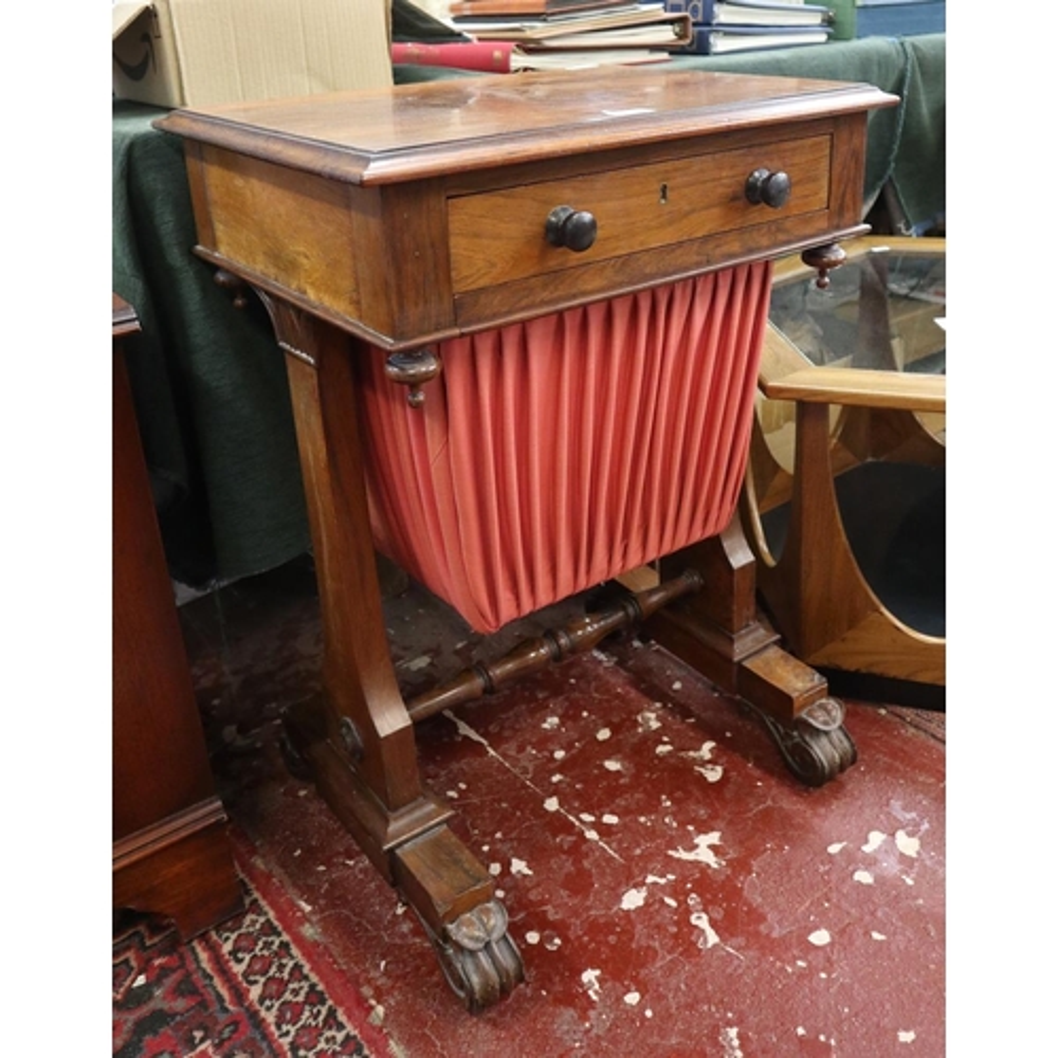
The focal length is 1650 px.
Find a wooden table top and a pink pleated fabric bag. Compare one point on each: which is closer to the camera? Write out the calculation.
Wooden table top: at (506, 119), depth ≈ 129.5 cm
Pink pleated fabric bag: at (566, 445), depth ≈ 144.7 cm
Comparison: 129.5 < 144.7
Answer: wooden table top
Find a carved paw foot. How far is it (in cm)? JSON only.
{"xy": [479, 957], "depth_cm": 144.4}
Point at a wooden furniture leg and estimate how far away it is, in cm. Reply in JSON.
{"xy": [369, 688], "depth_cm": 152.4}
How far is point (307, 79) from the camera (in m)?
1.524
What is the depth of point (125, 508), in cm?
137.1
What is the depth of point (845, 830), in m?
1.624
